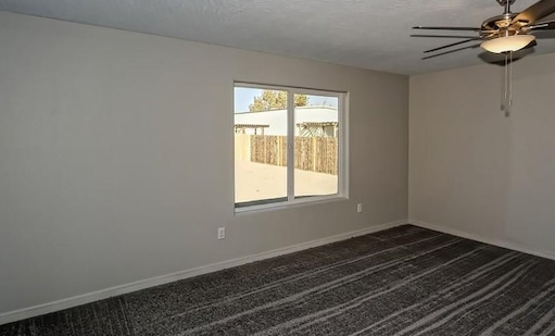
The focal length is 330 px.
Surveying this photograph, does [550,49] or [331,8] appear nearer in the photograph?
[331,8]

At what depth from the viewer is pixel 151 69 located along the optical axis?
301 centimetres

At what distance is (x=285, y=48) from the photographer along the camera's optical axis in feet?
11.7

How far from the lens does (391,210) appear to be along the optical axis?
17.2ft

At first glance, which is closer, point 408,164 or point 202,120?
point 202,120

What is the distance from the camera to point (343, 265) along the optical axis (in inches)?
146

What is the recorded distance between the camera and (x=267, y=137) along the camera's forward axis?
408 centimetres

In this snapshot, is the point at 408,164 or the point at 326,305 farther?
the point at 408,164

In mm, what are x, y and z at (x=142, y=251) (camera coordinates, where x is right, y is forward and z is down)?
(-1268, 3068, 784)

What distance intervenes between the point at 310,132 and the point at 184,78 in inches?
73.8

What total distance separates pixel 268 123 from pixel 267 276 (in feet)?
5.87

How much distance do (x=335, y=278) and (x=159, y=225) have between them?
182 centimetres

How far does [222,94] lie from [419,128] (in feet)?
11.0

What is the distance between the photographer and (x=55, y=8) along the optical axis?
2.34m

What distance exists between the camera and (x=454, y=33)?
3.09 meters

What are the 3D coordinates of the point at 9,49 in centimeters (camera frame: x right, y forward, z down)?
(-202, 240, -89)

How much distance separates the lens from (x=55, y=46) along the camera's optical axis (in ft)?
8.42

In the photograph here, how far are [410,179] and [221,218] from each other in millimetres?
3372

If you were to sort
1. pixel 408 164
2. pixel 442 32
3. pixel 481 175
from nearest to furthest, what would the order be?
pixel 442 32, pixel 481 175, pixel 408 164

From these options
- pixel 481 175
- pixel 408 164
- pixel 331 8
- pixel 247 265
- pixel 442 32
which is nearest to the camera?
pixel 331 8

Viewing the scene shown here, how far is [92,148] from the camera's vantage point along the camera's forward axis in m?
2.77

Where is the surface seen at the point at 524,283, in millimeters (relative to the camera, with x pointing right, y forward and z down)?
(2393, 3304, 1117)

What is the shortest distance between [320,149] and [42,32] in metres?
3.29
